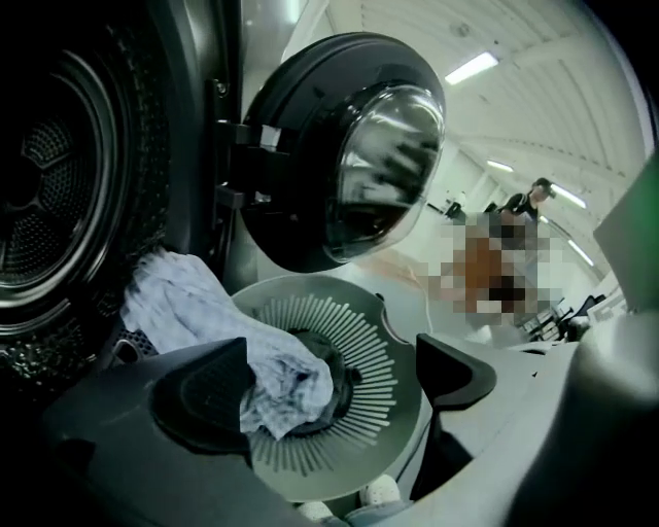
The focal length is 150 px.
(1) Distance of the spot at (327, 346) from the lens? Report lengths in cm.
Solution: 36.4 cm.
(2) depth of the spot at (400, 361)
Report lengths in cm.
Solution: 25.6 cm.
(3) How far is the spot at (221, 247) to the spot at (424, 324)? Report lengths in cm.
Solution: 81.9 cm.
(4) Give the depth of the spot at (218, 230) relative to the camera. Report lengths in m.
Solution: 0.170 m.
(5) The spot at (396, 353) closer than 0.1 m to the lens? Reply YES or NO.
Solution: NO.
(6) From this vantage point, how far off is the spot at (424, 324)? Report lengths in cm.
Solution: 65.6 cm.
